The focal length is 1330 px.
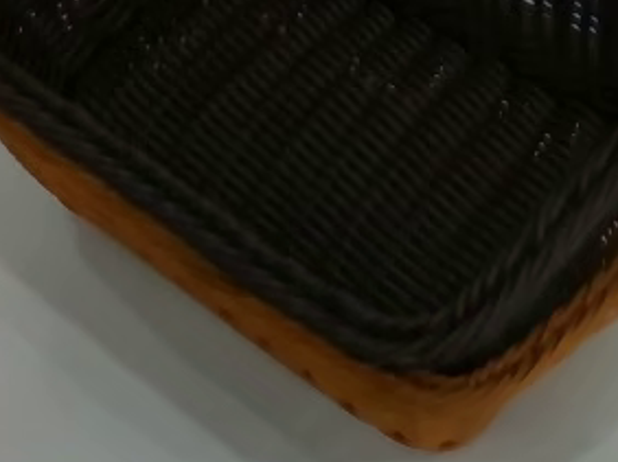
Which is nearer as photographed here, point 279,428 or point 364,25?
point 279,428

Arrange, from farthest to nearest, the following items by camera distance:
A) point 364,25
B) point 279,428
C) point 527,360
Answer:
point 364,25, point 279,428, point 527,360

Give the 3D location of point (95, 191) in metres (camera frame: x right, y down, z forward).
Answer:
(-0.079, -0.014, 0.507)

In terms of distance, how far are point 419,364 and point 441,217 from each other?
0.532 feet

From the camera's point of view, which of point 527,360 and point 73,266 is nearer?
point 527,360

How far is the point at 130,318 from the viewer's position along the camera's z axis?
57.1 centimetres

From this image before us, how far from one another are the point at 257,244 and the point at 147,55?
21.0cm

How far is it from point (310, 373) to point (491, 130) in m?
0.148

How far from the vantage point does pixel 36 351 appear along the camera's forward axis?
0.564 metres

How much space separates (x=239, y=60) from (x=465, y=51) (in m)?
0.103

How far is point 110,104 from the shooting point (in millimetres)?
610

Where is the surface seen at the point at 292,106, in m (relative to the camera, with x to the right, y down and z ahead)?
(-0.007, -0.055, 0.603)

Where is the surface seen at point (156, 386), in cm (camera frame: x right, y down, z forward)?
(-6.2, 6.4, 55.0)

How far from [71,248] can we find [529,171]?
7.96 inches

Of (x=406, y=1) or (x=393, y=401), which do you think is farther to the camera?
(x=406, y=1)

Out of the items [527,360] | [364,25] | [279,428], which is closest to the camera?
[527,360]

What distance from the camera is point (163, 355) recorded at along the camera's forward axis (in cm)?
55.9

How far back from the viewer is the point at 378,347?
409 mm

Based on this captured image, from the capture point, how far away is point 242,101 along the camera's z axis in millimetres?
606

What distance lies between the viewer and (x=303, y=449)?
52.6 cm

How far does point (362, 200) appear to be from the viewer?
568mm

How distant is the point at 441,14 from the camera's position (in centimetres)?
60.4

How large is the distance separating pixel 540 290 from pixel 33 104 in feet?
0.648
